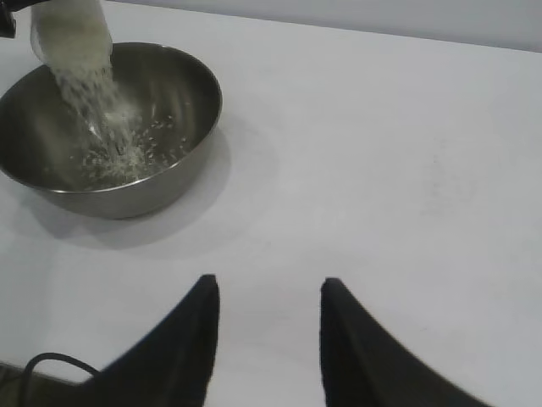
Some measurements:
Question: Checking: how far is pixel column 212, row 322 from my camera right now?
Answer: 4.1 in

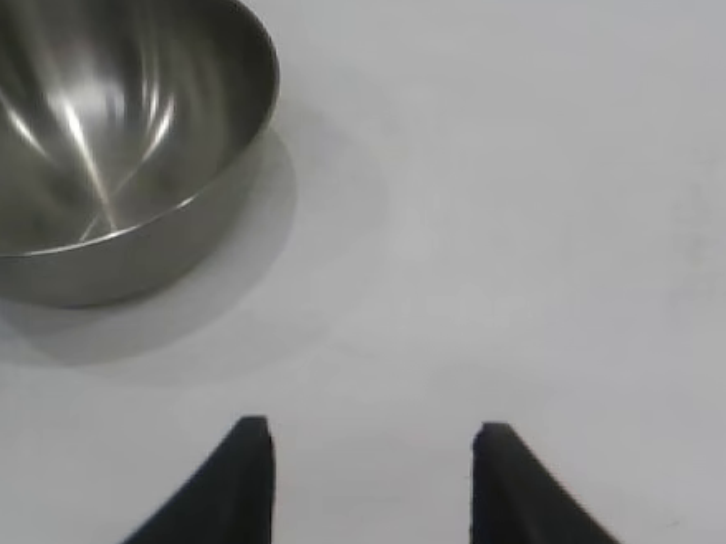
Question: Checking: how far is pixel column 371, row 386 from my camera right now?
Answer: 15.0 in

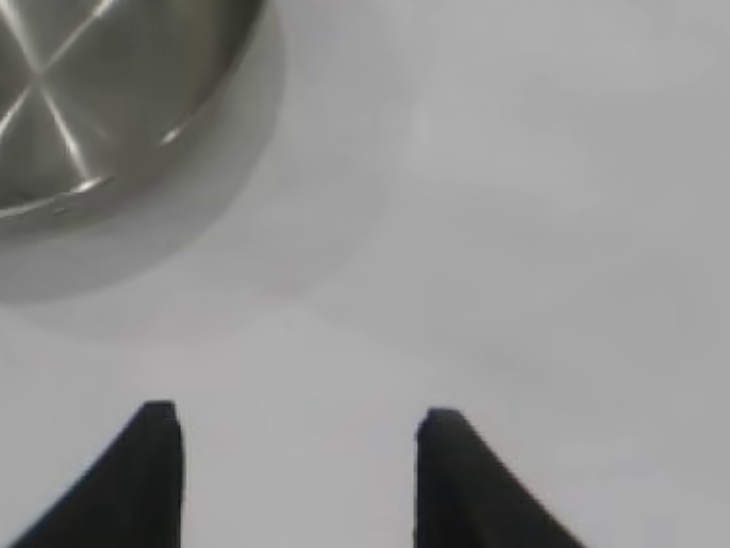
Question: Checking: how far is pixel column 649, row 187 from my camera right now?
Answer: 15.6 in

